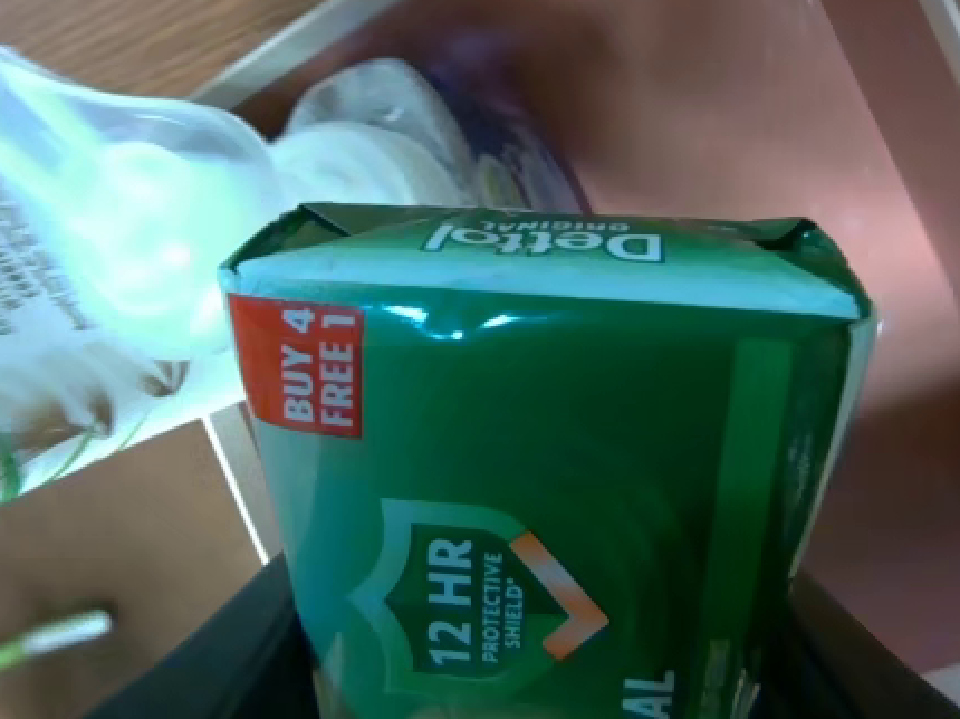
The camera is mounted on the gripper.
How much space is there between your fingertips and the lime-green toothbrush at x=72, y=633? (Unit: mm)

roughly 329mm

What horizontal-and-vertical displacement aligns the gripper with the green soap carton at x=554, y=387? (Unit: mm)

1mm to the right and 43mm up

